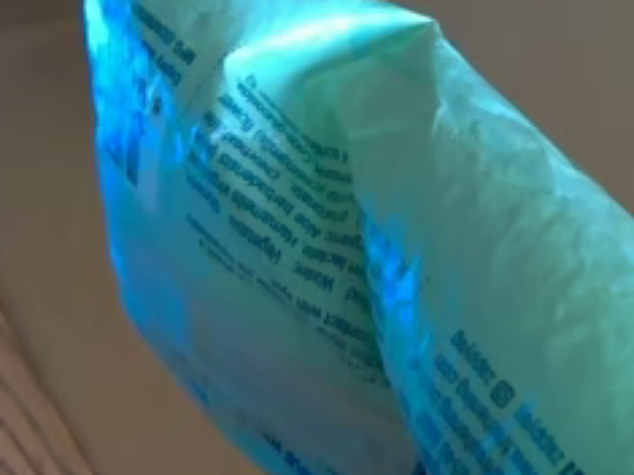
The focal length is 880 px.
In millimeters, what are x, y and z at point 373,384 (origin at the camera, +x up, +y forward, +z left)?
(-15, 91, -6)

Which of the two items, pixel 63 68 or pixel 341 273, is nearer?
pixel 341 273

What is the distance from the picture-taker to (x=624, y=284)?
0.235 feet

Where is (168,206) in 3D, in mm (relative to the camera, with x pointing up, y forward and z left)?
(4, 102, 15)

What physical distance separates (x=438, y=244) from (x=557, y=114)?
17.8cm

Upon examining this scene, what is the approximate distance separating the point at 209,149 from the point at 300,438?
33 millimetres

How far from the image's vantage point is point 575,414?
67mm

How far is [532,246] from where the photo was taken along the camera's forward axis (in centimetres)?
7.3

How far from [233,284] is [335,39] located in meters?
0.029

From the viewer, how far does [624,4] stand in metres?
0.216

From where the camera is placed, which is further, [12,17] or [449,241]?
[12,17]

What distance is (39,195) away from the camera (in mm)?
325

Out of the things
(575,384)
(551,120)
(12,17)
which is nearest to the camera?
(575,384)

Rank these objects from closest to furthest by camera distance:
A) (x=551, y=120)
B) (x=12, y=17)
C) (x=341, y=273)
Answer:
(x=341, y=273)
(x=551, y=120)
(x=12, y=17)

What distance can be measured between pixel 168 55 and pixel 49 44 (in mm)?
204

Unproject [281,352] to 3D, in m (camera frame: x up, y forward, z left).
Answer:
(-0.012, 0.098, 0.003)

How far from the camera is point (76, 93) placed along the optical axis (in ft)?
0.966

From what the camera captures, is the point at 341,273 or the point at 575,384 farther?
the point at 341,273

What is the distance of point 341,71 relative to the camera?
89 mm

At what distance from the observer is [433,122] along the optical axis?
82 mm

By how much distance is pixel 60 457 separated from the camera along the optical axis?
36.6 cm

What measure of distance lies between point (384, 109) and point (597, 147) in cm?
17.4
